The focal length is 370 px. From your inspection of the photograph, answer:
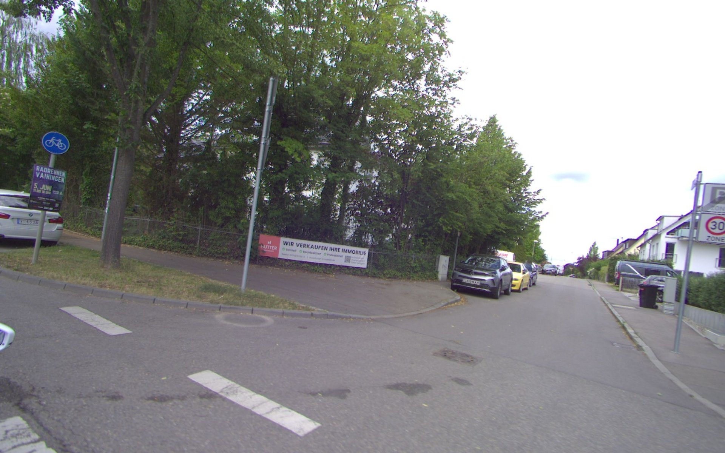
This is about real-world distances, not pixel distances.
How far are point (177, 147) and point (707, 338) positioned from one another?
18.9 meters

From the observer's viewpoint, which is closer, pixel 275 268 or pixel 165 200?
pixel 275 268

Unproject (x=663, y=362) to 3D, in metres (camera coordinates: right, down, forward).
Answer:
(5.67, 2.30, 7.05)

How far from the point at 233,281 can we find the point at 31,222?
599cm

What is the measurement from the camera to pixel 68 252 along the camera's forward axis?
974 centimetres

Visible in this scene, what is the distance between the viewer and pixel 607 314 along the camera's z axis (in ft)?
44.9

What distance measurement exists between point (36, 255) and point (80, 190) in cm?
833

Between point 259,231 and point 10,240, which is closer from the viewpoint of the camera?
point 10,240

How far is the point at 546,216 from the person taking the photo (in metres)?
20.2

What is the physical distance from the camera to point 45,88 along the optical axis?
14.2 m

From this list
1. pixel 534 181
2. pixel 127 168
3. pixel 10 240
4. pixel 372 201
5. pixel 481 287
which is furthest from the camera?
pixel 534 181

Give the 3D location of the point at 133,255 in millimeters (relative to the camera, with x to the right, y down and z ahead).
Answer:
(-6967, 530, 11264)

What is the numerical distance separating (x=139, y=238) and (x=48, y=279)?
7400mm

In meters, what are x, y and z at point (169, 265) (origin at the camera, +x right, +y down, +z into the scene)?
(-5.23, 0.75, 10.01)

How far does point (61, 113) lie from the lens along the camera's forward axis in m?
13.5

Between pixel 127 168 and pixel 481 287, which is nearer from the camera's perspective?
pixel 127 168

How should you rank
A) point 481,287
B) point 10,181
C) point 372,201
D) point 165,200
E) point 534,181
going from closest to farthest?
1. point 481,287
2. point 372,201
3. point 165,200
4. point 534,181
5. point 10,181

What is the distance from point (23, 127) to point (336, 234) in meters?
13.6

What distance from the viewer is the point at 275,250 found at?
12.8 m

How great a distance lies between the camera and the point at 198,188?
49.1 ft

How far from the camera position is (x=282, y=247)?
1280 centimetres

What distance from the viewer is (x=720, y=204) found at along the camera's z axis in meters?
7.62

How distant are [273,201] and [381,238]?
14.1 ft
